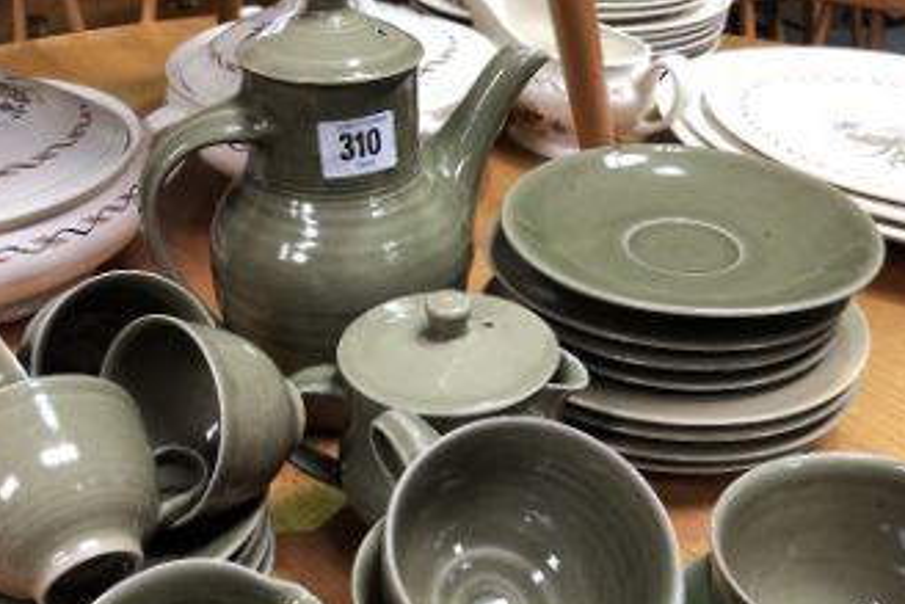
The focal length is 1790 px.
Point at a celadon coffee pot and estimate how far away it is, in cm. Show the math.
Location: (335, 175)
Endpoints: (244, 335), (415, 39)
Span in pixels = sqrt((415 - 244)^2 + (335 - 39)^2) = 342 px
True span ≈ 16.1 cm
Distance = focal length * true span / span in pixels = 1790 * 16.1 / 342 = 84.3 cm
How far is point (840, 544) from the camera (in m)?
0.787
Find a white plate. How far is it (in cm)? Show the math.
Location: (434, 73)
Endpoints: (166, 62), (489, 59)
Span in pixels = sqrt((489 - 166)^2 + (62 - 59)^2) = 323 px
True span ≈ 18.6 cm
Distance = focal length * true span / span in pixels = 1790 * 18.6 / 323 = 103.1 cm
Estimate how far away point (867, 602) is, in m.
0.791
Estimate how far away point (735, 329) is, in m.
0.857
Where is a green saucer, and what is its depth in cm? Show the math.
Location: (691, 233)
Endpoints: (503, 210), (881, 252)
Span in pixels = sqrt((881 - 503)^2 + (252 - 210)^2) = 380 px
True span ≈ 19.9 cm
Distance = focal length * true span / span in pixels = 1790 * 19.9 / 380 = 93.7 cm
